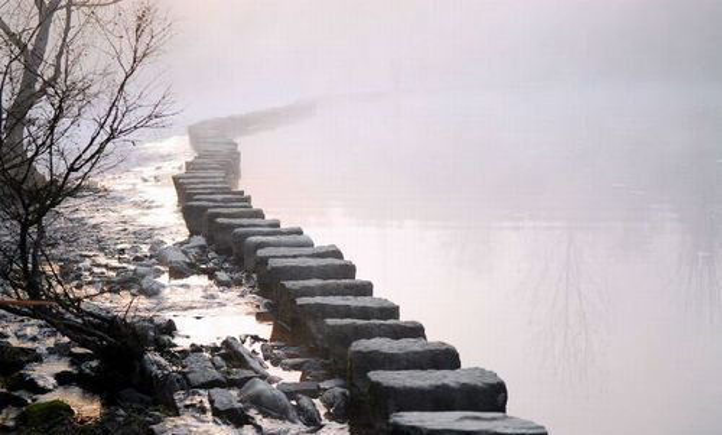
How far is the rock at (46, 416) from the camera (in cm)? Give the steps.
Opposite edges: (17, 419), (74, 411)
Physical span ≈ 25.0 cm
Span in the image = √((74 - 17)² + (419 - 411)²) = 58 px
Focal length ≈ 1700 px
Distance = focal length · physical span / span in the image = 1700 · 25.0 / 58 = 732.8 cm
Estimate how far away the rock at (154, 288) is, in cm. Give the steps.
Opposite edges: (139, 286), (165, 286)
Physical span ≈ 19.7 cm
Span in the image = 165 - 139 = 26 px
Distance = focal length · physical span / span in the image = 1700 · 19.7 / 26 = 1288.1 cm
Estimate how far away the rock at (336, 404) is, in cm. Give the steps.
Opposite edges: (334, 387), (334, 421)
Physical span ≈ 16.6 cm
Span in the image = 421 - 387 = 34 px
Distance = focal length · physical span / span in the image = 1700 · 16.6 / 34 = 830.0 cm
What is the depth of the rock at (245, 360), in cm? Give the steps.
Opposite edges: (224, 338), (266, 378)
Physical span ≈ 31.7 cm
Span in the image = √((266 - 224)² + (378 - 338)²) = 58 px
Distance = focal length · physical span / span in the image = 1700 · 31.7 / 58 = 929.1 cm
